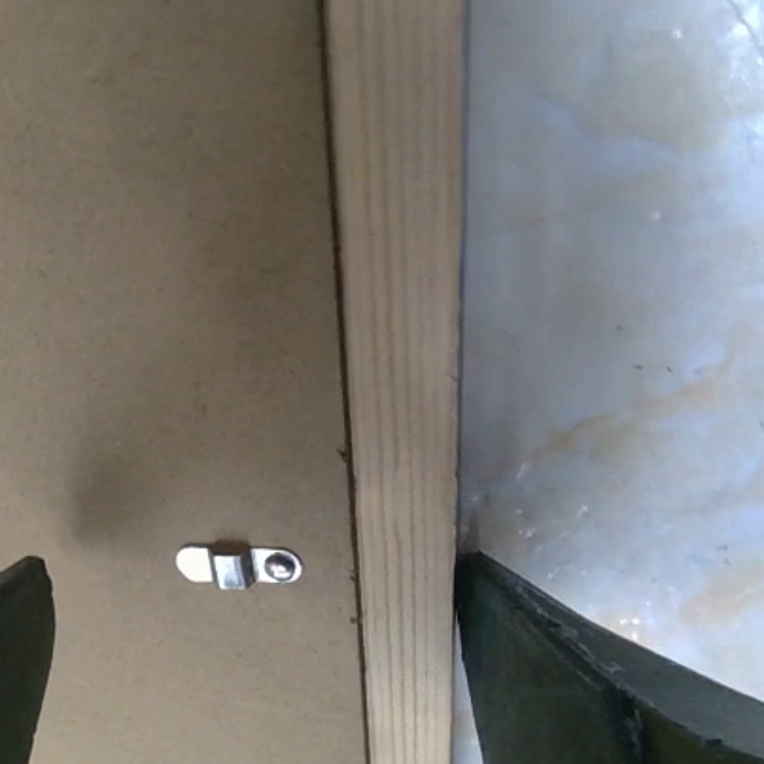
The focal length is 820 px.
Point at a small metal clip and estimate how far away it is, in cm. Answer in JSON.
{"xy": [227, 564], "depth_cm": 15.6}
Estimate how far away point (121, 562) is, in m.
0.163
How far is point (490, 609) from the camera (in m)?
0.127
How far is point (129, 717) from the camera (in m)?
0.190
